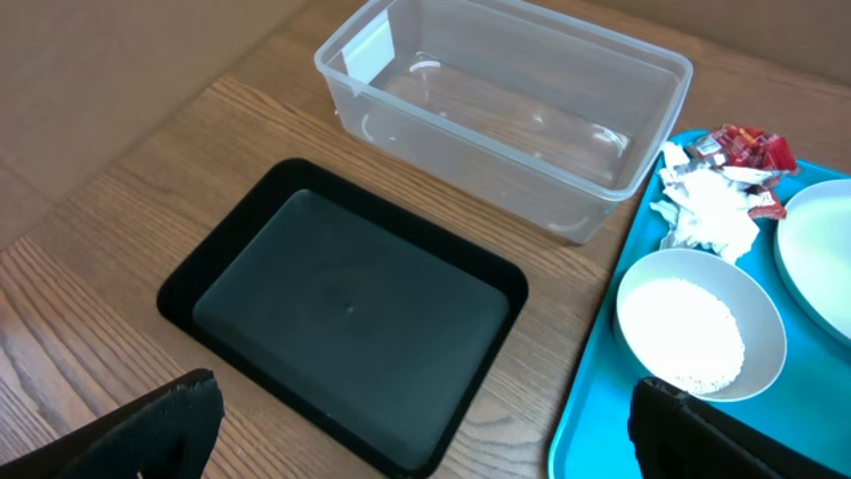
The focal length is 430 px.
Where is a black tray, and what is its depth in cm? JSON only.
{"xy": [353, 305], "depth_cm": 39.1}
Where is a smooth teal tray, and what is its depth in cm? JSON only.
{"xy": [799, 411], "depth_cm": 33.2}
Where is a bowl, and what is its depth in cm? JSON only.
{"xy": [689, 265], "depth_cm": 36.0}
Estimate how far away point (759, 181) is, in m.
0.387
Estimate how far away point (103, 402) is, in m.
0.359
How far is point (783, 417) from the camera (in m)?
0.331
